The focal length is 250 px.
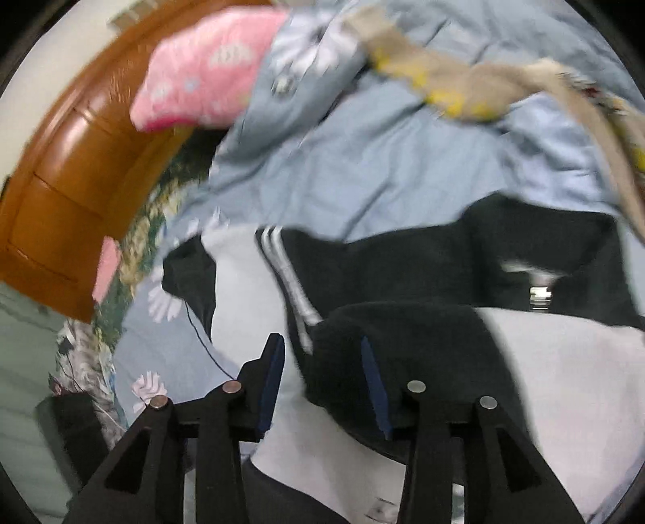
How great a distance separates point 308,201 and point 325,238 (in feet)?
0.192

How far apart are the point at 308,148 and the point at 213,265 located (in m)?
0.210

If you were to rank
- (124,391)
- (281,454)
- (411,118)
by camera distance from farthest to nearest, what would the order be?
(124,391) → (411,118) → (281,454)

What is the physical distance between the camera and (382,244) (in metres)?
0.213

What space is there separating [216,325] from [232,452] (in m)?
0.251

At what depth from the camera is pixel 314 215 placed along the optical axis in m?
0.258

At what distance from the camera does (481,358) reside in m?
0.131

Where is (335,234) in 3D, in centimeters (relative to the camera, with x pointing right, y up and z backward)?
(1.7, 4.0, -24.7)

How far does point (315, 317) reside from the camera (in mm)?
208

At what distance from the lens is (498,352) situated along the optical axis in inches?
5.10

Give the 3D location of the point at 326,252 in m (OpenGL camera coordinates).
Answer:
(0.007, 0.020, -0.221)

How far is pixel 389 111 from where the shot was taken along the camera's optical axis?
250 mm

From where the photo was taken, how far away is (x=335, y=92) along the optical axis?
11.43 inches

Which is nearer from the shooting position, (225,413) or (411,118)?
(225,413)

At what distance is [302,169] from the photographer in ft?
0.926

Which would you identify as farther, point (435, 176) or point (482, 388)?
point (435, 176)

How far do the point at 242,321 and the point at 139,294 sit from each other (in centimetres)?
37.3

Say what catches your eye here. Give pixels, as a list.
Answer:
- wooden headboard (61, 181)
- pink pillow (206, 69)
